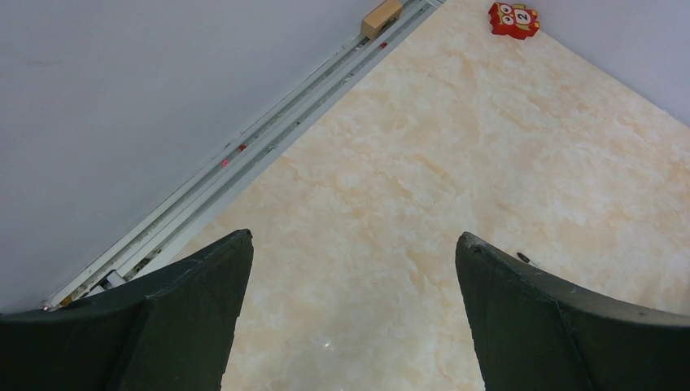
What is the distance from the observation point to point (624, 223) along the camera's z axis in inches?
17.31

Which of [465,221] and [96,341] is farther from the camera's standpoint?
[465,221]

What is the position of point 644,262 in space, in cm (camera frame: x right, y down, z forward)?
(35.8, 8.2, 42.3)

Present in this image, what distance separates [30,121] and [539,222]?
0.493 meters

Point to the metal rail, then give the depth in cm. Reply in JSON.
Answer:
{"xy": [244, 155], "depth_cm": 44.4}

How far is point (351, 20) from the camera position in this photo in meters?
0.516

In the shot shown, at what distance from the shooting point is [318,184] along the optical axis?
406mm

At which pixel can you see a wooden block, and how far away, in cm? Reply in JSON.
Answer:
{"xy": [382, 16], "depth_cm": 55.0}

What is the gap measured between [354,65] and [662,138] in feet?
1.500

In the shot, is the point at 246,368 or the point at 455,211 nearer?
the point at 246,368

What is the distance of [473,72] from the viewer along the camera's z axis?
50.0 centimetres

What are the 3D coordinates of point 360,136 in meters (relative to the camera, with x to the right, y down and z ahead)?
(0.012, -0.073, 0.437)

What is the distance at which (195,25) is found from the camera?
0.969 ft

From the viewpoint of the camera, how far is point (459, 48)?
514 mm

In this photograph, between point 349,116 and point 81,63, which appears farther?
point 349,116

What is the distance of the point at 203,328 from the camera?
0.102 metres

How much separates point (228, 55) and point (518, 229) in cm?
37.6

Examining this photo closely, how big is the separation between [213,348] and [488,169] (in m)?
0.407

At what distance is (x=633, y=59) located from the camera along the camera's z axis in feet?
1.659
